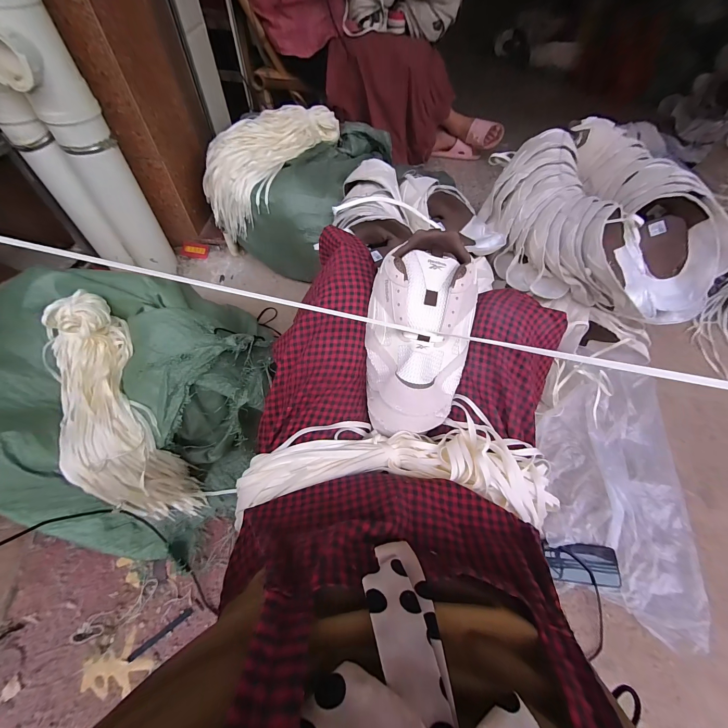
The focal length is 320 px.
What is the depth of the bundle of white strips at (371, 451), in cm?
39.4
